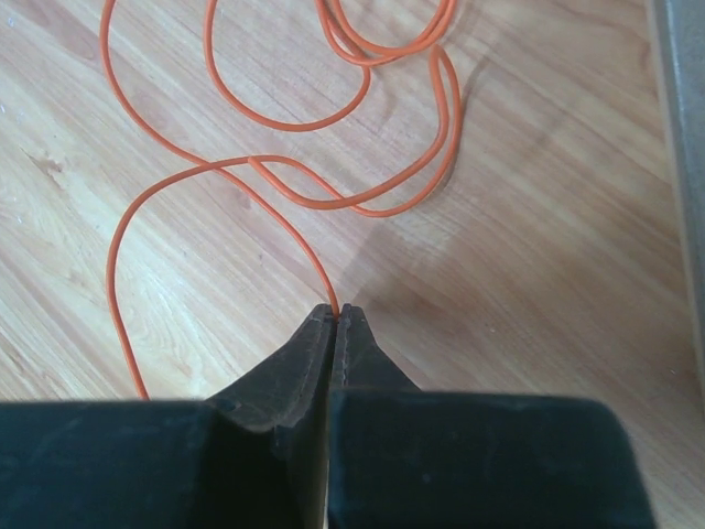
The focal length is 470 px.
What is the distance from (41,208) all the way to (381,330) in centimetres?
18.0

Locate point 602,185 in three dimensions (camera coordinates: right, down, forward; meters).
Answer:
(0.060, -0.019, 0.113)

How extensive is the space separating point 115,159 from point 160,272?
49 mm

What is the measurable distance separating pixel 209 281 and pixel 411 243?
8.7 centimetres

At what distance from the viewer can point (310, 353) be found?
10.2 centimetres

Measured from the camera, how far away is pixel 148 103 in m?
0.173

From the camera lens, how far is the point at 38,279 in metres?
0.245

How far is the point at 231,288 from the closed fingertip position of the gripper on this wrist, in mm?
52

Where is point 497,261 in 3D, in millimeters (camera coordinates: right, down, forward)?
(40, -1, 130)

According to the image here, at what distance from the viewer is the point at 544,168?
0.118 meters

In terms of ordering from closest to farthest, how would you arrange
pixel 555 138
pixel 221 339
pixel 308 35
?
pixel 555 138
pixel 308 35
pixel 221 339

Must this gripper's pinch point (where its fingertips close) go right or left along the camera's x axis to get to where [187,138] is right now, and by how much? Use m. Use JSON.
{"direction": "left", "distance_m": 0.053}

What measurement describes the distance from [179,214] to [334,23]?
94 mm

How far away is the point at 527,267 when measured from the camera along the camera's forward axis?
0.417ft

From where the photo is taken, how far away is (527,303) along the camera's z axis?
0.427 feet

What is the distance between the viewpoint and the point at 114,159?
0.190 m

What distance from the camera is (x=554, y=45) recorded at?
0.357 feet

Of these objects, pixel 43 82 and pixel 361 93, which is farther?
pixel 43 82

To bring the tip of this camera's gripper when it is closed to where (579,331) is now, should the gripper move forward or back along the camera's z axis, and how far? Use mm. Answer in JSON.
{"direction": "back", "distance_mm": 24}

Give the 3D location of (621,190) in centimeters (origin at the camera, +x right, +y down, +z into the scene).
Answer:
(6.4, -1.8, 11.1)

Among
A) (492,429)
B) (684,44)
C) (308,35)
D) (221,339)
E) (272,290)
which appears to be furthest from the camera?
(221,339)

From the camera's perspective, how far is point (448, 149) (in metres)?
0.127

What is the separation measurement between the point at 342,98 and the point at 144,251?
11.3cm

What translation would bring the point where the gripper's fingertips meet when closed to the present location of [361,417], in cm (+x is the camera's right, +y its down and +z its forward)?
(0.7, -0.6, -11.6)

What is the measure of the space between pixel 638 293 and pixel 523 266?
28 mm

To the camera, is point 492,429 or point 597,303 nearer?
point 492,429

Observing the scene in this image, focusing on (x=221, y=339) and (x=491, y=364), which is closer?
(x=491, y=364)
